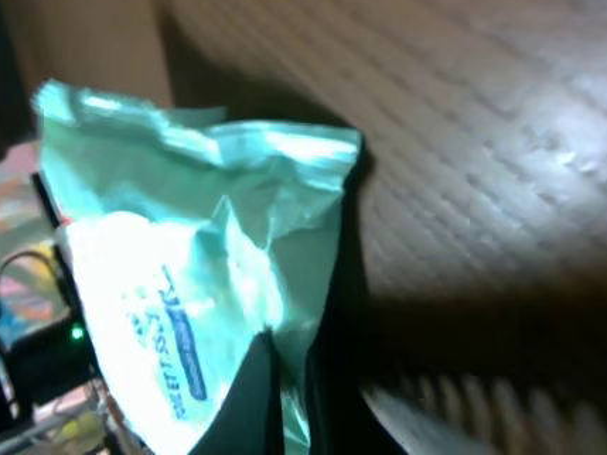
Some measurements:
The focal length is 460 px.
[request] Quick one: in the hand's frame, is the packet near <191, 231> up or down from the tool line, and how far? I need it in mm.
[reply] Up by 28 millimeters
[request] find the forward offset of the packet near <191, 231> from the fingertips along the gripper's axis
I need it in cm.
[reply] Approx. 0.7 centimeters
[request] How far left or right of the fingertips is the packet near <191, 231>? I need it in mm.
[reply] Left by 18 millimeters
